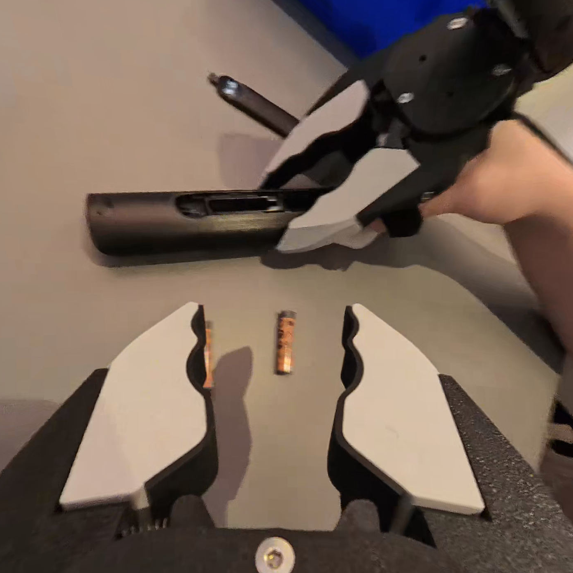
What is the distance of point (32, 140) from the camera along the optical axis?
20.8 cm

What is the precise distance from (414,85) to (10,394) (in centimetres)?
26.9

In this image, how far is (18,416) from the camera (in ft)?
0.54

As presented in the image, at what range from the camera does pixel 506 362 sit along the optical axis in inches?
12.01

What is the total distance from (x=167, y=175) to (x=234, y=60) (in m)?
0.12

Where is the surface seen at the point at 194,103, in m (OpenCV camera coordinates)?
(-0.067, -0.130, 0.258)

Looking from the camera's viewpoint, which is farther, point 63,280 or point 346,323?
point 63,280

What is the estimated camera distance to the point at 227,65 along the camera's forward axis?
0.28m

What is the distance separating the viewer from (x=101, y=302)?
7.66 inches

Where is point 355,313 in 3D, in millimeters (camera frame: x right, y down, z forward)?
(24, 11, 118)

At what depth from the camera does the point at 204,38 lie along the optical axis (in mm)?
277

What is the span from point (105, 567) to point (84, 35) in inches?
12.00

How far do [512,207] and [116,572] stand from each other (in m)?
0.26

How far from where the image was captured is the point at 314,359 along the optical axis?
23.5 centimetres

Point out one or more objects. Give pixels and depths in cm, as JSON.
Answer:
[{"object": "remote", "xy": [178, 222], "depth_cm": 19.4}]

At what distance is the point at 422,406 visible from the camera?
7.9 centimetres

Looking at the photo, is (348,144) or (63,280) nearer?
(63,280)

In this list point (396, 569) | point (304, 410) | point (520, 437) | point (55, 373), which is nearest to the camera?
point (396, 569)
